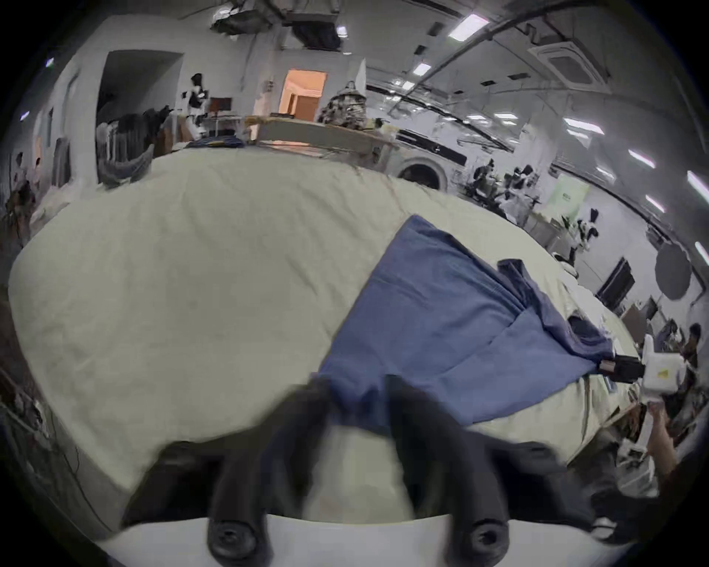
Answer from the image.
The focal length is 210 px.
depth of the surface at (311, 361) (centimetres) = 16.1
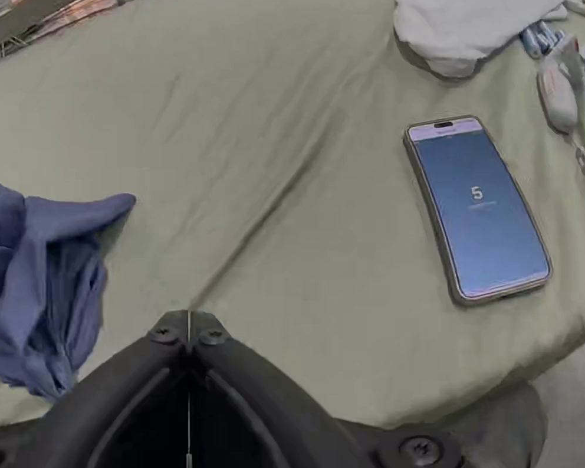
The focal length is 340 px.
depth of the surface at (326, 362) (centimetres) = 18.8
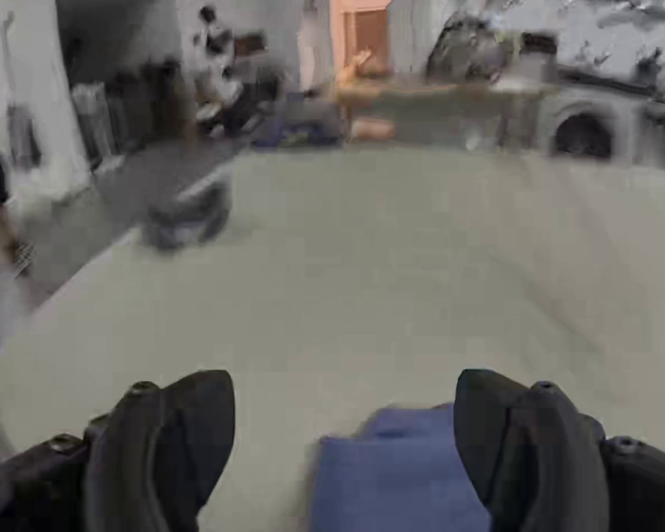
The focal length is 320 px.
depth of the surface at (464, 55) (centimetres) = 100.3
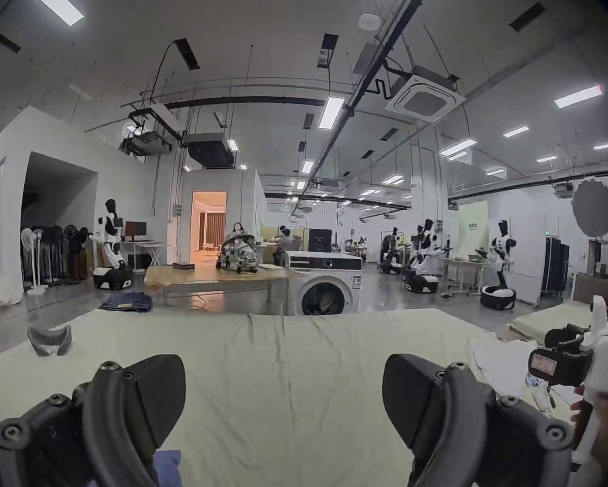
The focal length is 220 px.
depth of the surface at (204, 205) (centimetres) = 651.5
